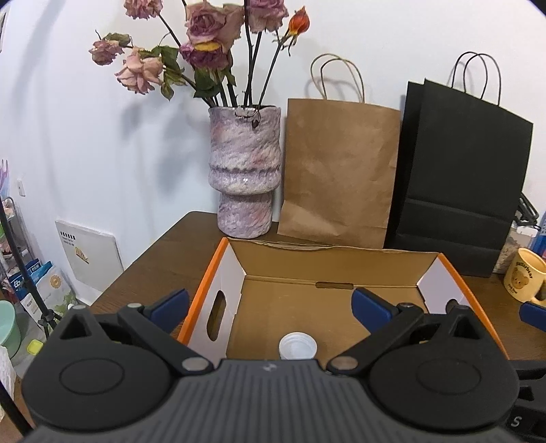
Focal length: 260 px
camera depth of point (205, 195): 592 mm.
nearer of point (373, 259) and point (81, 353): Point (81, 353).
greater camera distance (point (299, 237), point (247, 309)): Point (299, 237).
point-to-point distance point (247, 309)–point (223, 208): 217 mm.
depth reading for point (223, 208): 474 mm.
